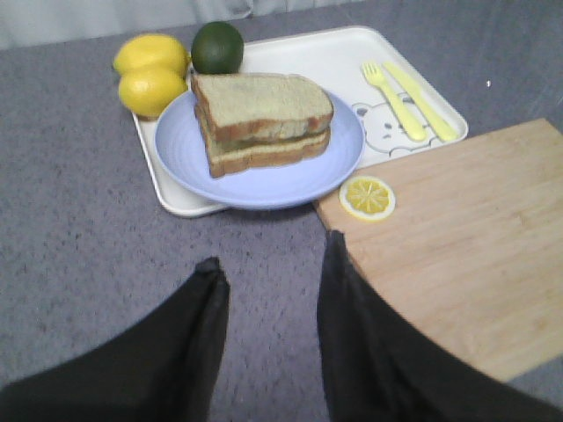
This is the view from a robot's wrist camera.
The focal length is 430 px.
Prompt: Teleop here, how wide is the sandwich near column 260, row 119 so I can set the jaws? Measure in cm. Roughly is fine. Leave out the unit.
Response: 15

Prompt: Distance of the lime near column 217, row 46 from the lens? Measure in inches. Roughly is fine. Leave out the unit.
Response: 21

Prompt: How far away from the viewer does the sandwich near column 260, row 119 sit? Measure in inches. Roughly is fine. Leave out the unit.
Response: 17

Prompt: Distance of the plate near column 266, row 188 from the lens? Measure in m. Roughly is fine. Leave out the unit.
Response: 0.44

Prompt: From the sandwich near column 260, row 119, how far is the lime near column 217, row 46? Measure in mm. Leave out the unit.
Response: 160

